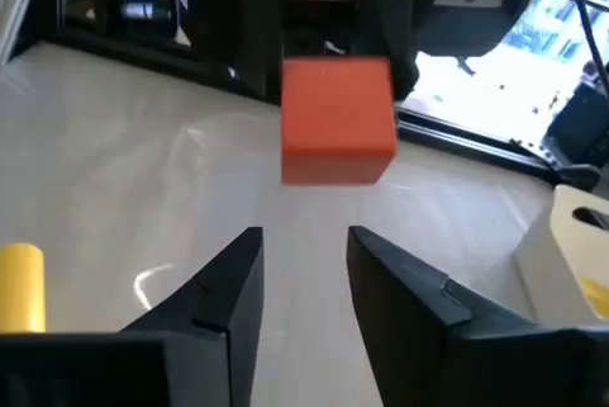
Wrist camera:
end effector move to the block near (338, 118) (L/R, U/D, F/B)	Right: 0.2 inches / up: 1.3 inches / forward: 0.5 inches
